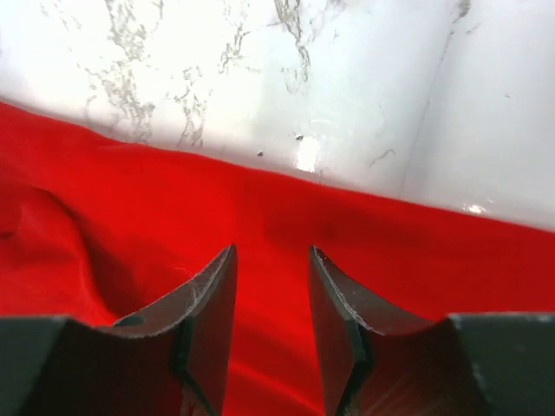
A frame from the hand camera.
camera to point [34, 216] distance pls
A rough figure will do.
~0.24 meters
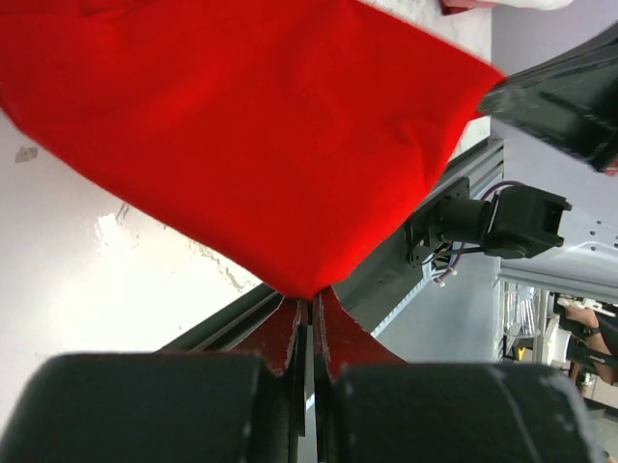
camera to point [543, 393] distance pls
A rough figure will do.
~0.03 meters
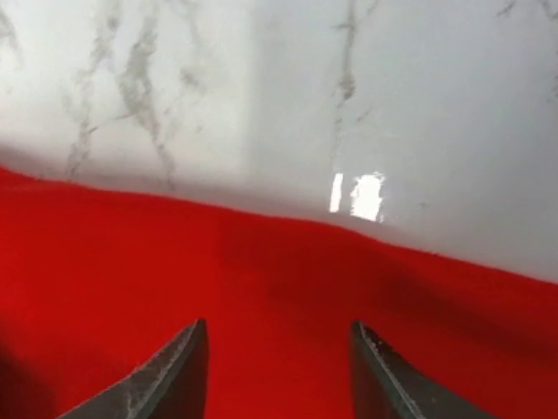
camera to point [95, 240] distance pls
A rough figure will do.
~0.19 meters
